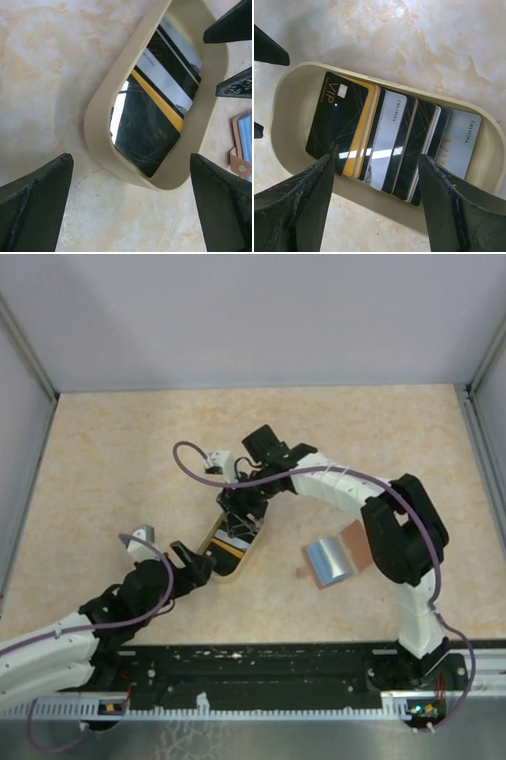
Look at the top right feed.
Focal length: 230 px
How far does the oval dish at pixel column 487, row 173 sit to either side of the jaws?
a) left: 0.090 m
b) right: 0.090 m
b)
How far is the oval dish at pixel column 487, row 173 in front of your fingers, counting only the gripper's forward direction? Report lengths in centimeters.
0.9 cm.
